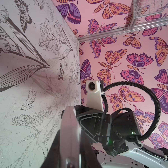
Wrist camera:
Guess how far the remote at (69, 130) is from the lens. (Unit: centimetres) ~6.7 cm
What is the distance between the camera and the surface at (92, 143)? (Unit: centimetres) ~25.3 cm
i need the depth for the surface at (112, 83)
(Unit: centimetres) ~81.0 cm
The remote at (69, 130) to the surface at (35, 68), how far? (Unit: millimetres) ~273 mm
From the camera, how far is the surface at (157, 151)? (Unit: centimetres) ~40.1 cm
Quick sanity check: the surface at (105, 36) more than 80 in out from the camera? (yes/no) no
